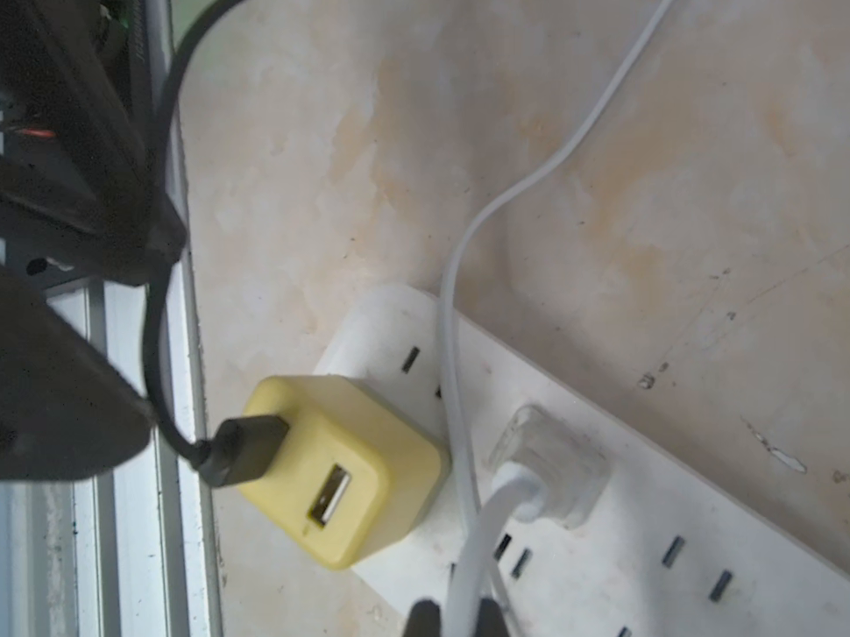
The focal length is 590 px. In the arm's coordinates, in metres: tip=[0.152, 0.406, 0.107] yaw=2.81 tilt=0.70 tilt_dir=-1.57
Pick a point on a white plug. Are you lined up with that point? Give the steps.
White plug: at (550, 462)
Spot straight below the gripper: (522, 526)
Gap right in the image ≈ 0.007 m
Gap up in the image ≈ 0.015 m
Image right, in the arm's axes = (cos(yaw), sin(yaw)) = (cos(2.81), sin(2.81)) = (-0.946, 0.326)
Image up, in the arm's axes = (-sin(yaw), cos(yaw)) = (-0.326, -0.946)
Move = gap right · image right + gap up · image up = 0.007 · (-0.946, 0.326) + 0.015 · (-0.326, -0.946) = (-0.012, -0.012) m
Goal = tip + move = (0.152, 0.406) + (-0.012, -0.012) = (0.140, 0.394) m
Distance to move = √((-0.012)² + (-0.012)²) = 0.017 m
Lined up (within 0.02 m)? 0.017 < 0.02, so yes
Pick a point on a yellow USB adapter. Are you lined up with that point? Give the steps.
Yellow USB adapter: at (343, 470)
Spot straight below the gripper: (522, 526)
Gap right in the image ≈ -0.035 m
Gap up in the image ≈ 0.015 m
Image right, in the arm's axes = (cos(yaw), sin(yaw)) = (cos(2.81), sin(2.81)) = (-0.946, 0.326)
Image up, in the arm's axes = (-sin(yaw), cos(yaw)) = (-0.326, -0.946)
Move = gap right · image right + gap up · image up = -0.035 · (-0.946, 0.326) + 0.015 · (-0.326, -0.946) = (0.028, -0.026) m
Goal = tip + move = (0.152, 0.406) + (0.028, -0.026) = (0.180, 0.380) m
Distance to move = √(0.028² + (-0.026)²) = 0.038 m
Lined up (within 0.02 m)? 0.038 ≥ 0.02, so no
